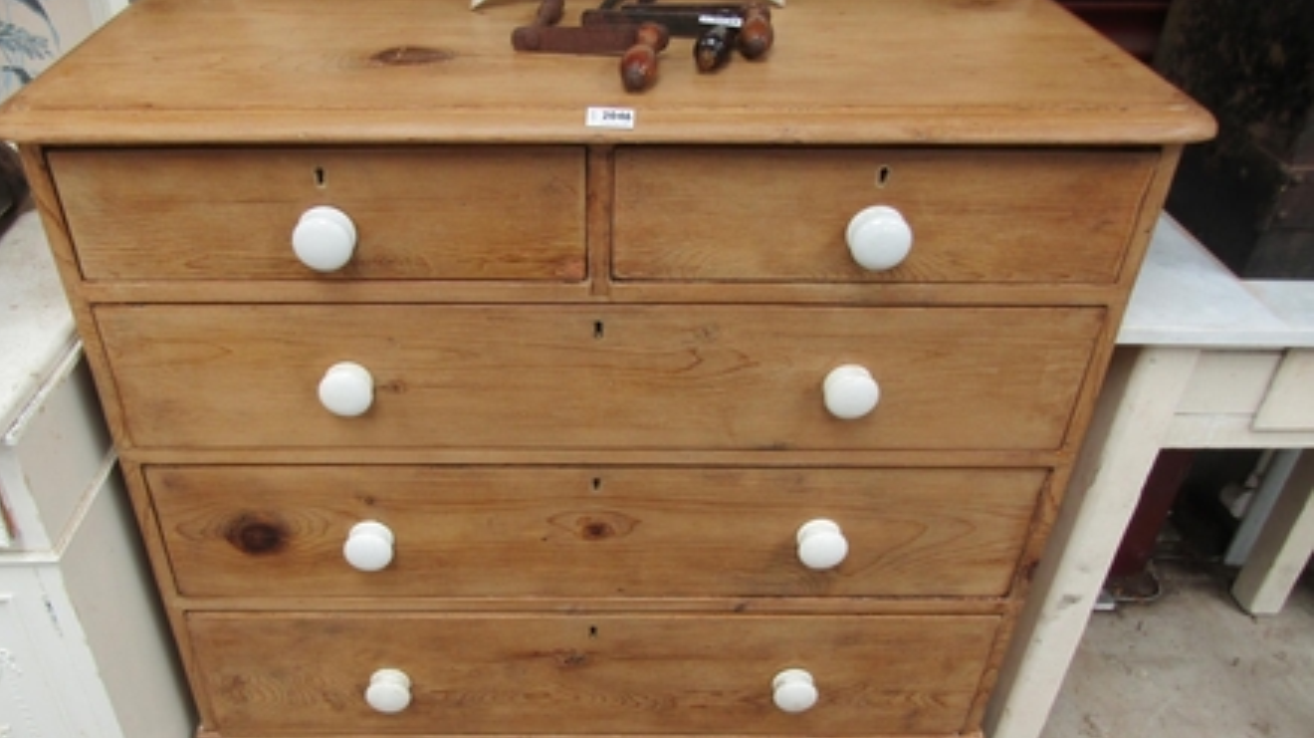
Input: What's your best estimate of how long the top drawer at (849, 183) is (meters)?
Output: Around 0.46 m
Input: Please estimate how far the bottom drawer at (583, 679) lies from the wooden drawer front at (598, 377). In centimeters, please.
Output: Around 41 cm
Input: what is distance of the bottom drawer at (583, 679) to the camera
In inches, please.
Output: Around 58 in
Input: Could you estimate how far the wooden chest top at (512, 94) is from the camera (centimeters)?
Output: Around 114 cm
